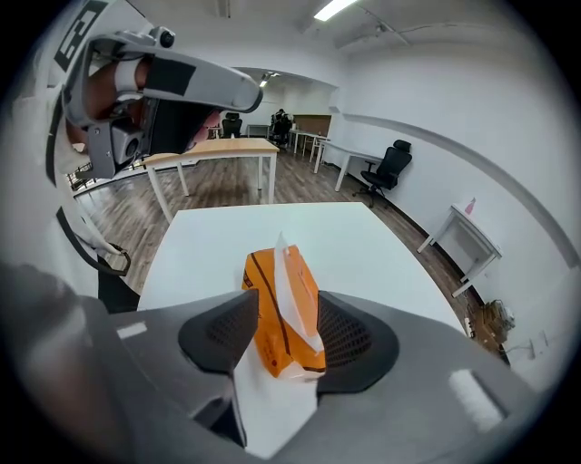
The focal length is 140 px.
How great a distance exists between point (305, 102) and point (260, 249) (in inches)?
211.10

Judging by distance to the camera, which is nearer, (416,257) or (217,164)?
(416,257)

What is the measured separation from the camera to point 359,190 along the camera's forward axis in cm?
224.9

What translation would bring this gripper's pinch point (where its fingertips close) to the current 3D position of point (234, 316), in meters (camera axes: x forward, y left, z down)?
(-0.034, 0.028, 0.004)

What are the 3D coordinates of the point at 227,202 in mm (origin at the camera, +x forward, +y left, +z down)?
(1596, 784, -283)

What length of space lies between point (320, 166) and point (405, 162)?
6.276 feet

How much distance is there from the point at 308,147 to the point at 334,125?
1.249 metres

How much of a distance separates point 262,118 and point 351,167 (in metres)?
4.513

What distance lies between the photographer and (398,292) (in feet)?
0.657

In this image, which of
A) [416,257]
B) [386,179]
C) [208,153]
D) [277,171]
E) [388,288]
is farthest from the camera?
[277,171]

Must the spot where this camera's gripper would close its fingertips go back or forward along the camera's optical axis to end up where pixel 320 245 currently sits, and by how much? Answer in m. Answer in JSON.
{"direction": "forward", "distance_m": 0.170}

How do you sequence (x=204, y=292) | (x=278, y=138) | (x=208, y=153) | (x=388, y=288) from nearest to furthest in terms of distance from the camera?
(x=204, y=292), (x=388, y=288), (x=208, y=153), (x=278, y=138)

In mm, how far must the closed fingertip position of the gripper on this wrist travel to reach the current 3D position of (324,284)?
129

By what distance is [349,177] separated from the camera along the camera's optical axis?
2803 millimetres

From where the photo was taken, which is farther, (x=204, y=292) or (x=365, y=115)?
(x=365, y=115)

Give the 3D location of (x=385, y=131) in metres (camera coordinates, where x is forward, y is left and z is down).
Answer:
(1.767, -1.595, -1.580)

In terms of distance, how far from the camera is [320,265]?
23.9cm

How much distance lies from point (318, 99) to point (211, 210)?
456.8cm

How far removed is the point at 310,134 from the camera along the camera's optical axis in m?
3.055

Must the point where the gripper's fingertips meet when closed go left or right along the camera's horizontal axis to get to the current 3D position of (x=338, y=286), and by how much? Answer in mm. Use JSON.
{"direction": "right", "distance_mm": 85}

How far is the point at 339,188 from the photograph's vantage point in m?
2.243

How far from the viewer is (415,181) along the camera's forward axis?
1.534m

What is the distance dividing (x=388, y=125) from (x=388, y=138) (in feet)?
0.736

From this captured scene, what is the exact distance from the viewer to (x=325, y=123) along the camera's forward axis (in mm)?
3076

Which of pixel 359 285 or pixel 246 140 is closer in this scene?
pixel 359 285

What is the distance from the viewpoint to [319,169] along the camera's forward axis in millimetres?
2895

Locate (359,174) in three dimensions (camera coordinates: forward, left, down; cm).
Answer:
(253.9, -141.7, -104.4)
